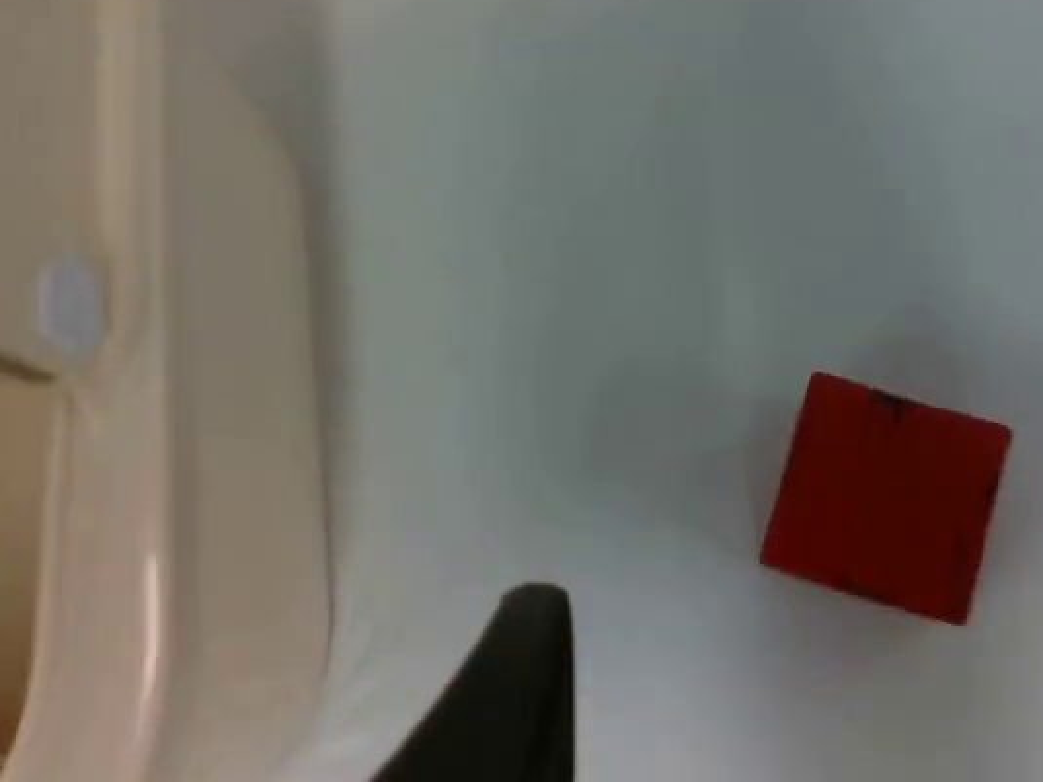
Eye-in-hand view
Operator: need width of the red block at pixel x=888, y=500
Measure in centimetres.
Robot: 4.8 cm
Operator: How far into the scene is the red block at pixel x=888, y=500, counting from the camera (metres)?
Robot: 0.281 m
